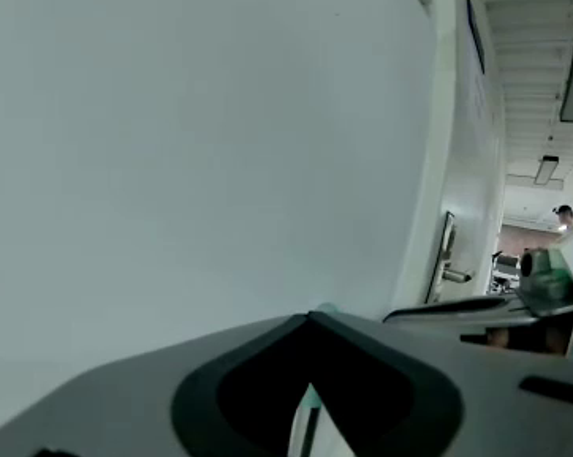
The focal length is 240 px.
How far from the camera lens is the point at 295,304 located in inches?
7.59

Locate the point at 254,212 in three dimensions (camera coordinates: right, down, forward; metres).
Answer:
(-0.020, -0.010, 0.149)

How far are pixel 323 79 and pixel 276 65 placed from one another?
0.04m

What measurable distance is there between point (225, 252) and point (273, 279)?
0.04m

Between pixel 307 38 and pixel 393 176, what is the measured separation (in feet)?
0.59

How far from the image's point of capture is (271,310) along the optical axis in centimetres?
17.8

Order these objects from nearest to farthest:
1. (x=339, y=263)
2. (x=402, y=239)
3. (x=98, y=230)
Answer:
(x=98, y=230)
(x=339, y=263)
(x=402, y=239)

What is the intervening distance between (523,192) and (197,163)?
5096 mm

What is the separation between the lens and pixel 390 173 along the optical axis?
0.25 m

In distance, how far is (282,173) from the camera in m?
0.15

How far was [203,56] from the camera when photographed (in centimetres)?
10.3

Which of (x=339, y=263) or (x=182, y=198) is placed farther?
(x=339, y=263)

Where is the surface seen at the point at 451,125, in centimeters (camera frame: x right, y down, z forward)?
(24.8, -15.0, 28.7)

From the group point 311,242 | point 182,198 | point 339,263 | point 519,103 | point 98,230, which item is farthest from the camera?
point 519,103

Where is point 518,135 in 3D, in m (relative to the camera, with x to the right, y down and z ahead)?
(2.842, -1.064, 2.007)

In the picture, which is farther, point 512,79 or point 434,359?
point 512,79

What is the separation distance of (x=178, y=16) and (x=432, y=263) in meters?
0.52

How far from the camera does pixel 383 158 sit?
9.23 inches

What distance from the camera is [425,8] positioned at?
0.24m

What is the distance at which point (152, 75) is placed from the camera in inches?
3.64

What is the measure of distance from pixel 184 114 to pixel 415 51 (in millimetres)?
319

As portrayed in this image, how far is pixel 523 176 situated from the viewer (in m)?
2.80

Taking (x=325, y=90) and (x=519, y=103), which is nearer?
(x=325, y=90)
